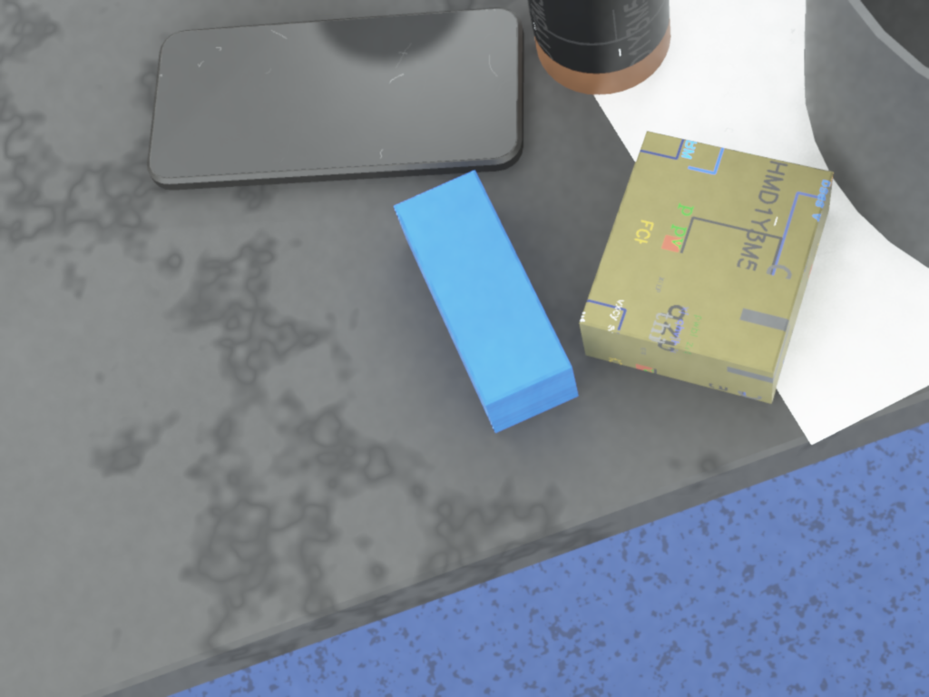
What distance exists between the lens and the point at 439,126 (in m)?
0.63

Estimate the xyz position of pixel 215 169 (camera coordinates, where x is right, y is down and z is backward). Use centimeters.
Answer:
(-9.7, -7.0, -63.7)

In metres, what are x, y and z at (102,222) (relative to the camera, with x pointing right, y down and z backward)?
(-0.143, -0.050, -0.644)

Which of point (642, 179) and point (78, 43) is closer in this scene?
point (642, 179)

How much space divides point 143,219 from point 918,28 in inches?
12.12

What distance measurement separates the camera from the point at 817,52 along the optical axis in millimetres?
559

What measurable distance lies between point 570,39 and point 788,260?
0.388 feet

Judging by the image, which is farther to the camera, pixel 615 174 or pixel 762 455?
pixel 615 174

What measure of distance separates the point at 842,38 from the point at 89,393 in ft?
0.99

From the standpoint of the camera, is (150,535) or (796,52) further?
(796,52)

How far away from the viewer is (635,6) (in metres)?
0.59

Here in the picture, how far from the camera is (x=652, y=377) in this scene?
58.3 cm

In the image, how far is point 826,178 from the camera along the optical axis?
57.2 centimetres

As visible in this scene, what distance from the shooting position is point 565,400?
0.58m

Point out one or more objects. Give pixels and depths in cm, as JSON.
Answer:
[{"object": "phone", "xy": [338, 100], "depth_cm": 64.1}, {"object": "block", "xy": [486, 301], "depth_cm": 57.3}]

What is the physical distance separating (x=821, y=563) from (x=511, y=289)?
34.30 inches

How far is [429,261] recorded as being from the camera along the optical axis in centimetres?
58.3

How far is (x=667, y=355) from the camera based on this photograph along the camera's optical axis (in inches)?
22.19
